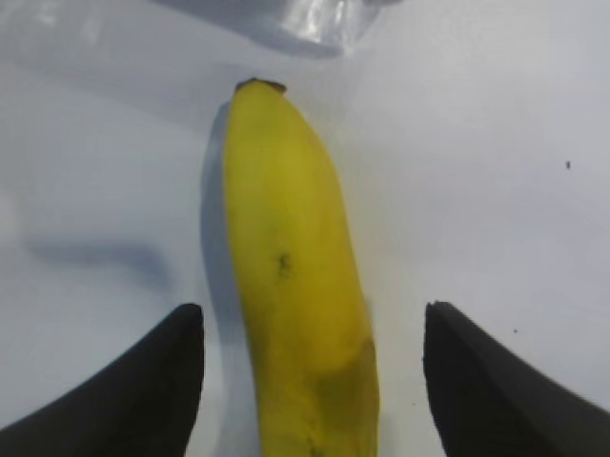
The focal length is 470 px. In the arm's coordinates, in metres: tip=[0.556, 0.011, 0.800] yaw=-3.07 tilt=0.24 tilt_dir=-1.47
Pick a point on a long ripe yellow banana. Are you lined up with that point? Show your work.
Long ripe yellow banana: at (295, 285)
Spot straight below the gripper: (314, 336)
Gap right in the picture: about -0.005 m
Gap up in the picture: about 0.015 m
Picture right, in the arm's axes = (cos(yaw), sin(yaw)) = (cos(-3.07), sin(-3.07)) = (-0.997, -0.072)
Picture up, in the arm's axes = (-sin(yaw), cos(yaw)) = (0.072, -0.997)
Move = gap right * picture right + gap up * picture up = -0.005 * (-0.997, -0.072) + 0.015 * (0.072, -0.997) = (0.006, -0.015) m
New position = tip + move = (0.556, 0.011) + (0.006, -0.015) = (0.562, -0.004) m
Length of the move = sqrt(0.006^2 + (-0.015)^2) = 0.016 m
Lined up (within 0.02 m)? 0.016 < 0.02, so yes
